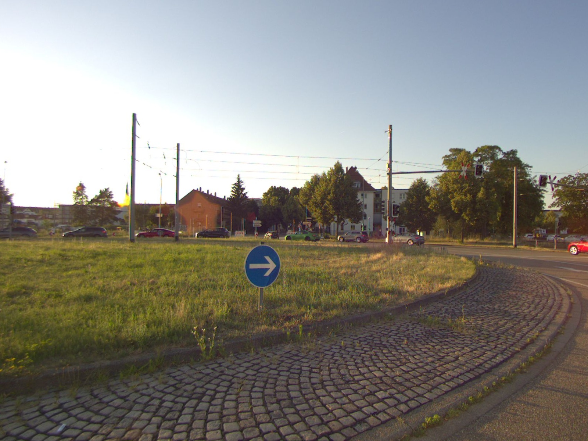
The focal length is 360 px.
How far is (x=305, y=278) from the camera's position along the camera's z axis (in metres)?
7.94

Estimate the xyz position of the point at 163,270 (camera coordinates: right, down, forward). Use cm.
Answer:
(-302, 112, 846)

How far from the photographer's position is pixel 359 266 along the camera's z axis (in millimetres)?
10851

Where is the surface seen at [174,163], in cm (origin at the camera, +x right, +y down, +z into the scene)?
(-1092, -501, 3351)

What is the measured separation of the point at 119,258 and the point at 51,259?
75.3 inches

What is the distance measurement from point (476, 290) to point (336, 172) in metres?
51.8

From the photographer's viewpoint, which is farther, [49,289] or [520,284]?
[520,284]

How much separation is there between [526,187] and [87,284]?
214 ft

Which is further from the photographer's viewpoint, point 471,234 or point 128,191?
point 471,234

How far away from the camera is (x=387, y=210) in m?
26.0

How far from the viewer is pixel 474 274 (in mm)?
10444

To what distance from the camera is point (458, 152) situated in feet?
151

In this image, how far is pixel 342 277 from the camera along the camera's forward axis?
8265 millimetres

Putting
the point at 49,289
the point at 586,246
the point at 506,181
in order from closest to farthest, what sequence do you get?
the point at 49,289 < the point at 586,246 < the point at 506,181

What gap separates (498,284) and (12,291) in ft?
32.8

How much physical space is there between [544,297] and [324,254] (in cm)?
870

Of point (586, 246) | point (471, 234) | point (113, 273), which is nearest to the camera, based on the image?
point (113, 273)

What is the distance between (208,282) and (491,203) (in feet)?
161

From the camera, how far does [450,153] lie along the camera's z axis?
5247 centimetres

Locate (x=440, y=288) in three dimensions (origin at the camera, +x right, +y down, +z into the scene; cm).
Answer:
(310, 137, 755)

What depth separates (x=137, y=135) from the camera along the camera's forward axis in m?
25.7

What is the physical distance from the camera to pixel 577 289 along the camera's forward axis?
8.78 metres

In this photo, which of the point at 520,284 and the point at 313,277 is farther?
the point at 520,284
